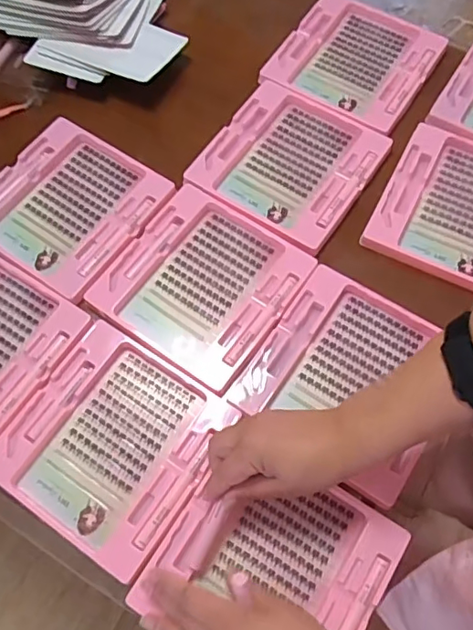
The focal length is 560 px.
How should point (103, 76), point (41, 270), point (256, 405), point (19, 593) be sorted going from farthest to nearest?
point (19, 593) → point (103, 76) → point (41, 270) → point (256, 405)

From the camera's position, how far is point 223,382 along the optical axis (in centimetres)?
57.5

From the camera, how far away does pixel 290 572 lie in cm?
51.2

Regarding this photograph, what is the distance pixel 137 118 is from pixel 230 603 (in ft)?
2.02

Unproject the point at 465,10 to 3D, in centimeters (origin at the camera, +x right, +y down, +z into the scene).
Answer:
(79.9, -106.4, 198.5)

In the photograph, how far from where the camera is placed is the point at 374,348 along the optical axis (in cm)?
60.2

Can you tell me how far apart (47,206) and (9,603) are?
100.3cm

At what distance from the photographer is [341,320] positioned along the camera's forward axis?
616mm

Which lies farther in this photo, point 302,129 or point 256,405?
point 302,129

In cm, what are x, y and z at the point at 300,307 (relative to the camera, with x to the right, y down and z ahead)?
(7.0, -0.8, 61.2)

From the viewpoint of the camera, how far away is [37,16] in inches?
29.63

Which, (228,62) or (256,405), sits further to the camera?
(228,62)

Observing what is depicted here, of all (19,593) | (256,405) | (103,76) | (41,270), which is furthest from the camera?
(19,593)

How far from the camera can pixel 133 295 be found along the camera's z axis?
625 millimetres

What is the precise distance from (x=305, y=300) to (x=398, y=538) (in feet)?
0.84

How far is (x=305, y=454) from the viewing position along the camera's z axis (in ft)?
1.44

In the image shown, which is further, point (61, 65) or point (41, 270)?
point (61, 65)

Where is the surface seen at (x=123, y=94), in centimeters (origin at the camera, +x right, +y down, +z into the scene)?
(-15.1, -29.4, 74.6)

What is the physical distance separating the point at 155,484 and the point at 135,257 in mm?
257

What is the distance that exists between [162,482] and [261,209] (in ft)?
1.12

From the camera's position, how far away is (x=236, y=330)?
1.985 feet

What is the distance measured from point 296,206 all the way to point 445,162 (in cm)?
19.8

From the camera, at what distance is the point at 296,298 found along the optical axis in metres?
0.62
